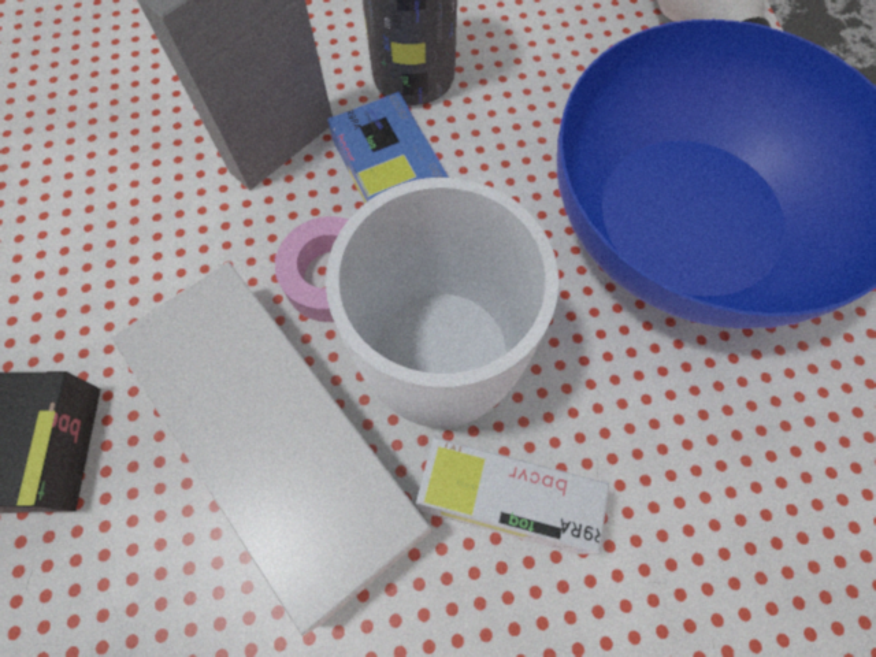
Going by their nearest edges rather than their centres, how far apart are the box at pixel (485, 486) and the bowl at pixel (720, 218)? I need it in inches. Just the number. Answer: 3.3
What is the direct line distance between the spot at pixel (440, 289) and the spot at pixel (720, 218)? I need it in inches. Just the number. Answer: 6.5
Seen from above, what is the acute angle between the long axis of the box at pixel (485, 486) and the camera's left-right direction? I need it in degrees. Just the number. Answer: 15
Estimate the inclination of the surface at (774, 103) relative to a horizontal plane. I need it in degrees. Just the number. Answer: 54
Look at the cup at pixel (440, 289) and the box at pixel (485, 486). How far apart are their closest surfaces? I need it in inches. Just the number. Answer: 0.3
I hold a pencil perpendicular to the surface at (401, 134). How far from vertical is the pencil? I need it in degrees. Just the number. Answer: 0
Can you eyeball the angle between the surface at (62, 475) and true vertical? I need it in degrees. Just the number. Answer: 0
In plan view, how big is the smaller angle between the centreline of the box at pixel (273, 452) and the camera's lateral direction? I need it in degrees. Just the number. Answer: 51
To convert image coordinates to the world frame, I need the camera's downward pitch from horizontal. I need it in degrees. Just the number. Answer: 68
